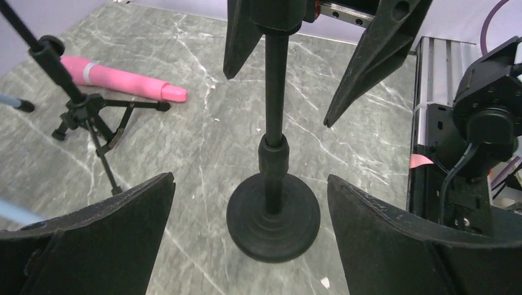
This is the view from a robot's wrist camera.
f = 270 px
> When the pink microphone at (91, 74) is dragged toward the photo's centre, which side of it leads, right or left?
right
> If the camera had to face away from the tripod at (84, 104), which way would it rotate, right or left?
right
